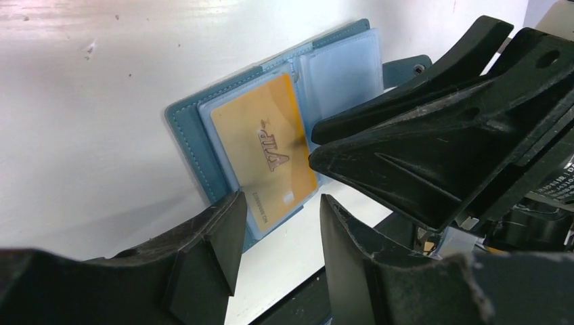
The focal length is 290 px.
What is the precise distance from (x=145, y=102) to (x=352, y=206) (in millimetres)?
202

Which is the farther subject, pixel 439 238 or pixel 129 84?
pixel 439 238

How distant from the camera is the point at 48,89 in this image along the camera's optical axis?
106mm

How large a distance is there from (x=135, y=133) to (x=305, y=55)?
104mm

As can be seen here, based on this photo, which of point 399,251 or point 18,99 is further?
point 18,99

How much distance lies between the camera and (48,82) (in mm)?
106

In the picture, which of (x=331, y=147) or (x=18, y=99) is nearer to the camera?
(x=18, y=99)

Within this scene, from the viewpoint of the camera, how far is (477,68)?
0.520ft

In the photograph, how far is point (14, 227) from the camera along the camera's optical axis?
0.11 m

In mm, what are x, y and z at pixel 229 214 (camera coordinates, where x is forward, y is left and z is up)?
(111, 23, -18)

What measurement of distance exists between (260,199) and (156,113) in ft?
0.26

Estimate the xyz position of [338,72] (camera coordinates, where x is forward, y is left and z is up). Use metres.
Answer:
(0.196, -0.032, 0.062)

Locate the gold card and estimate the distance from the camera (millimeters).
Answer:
(265, 149), 173 millimeters

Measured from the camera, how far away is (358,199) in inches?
10.98

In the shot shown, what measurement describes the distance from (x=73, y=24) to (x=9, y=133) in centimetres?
4.5

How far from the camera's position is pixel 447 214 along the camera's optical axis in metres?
0.16

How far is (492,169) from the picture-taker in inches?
5.42

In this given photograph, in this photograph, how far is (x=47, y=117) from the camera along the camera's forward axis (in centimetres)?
10.8
